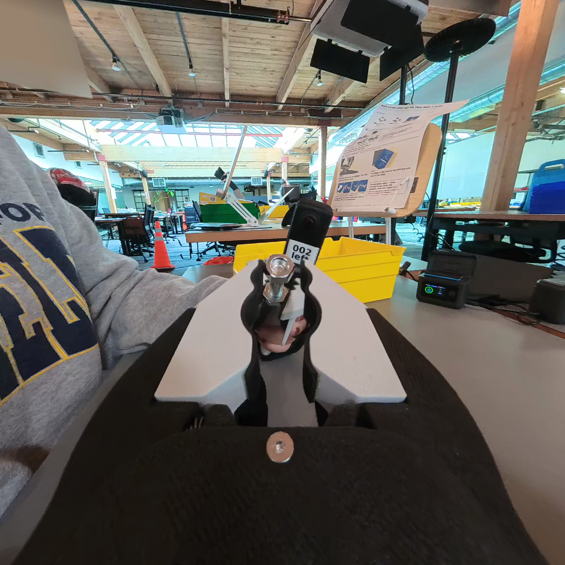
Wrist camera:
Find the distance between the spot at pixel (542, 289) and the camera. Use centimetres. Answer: around 36.8 cm
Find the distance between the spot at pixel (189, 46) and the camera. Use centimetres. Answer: around 374.7 cm
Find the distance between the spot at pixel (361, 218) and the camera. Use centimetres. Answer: around 290.7 cm
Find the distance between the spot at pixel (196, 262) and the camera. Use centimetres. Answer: around 405.0 cm
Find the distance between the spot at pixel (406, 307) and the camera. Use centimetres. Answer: around 43.5 cm
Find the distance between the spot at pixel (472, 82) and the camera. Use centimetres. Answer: around 362.5 cm
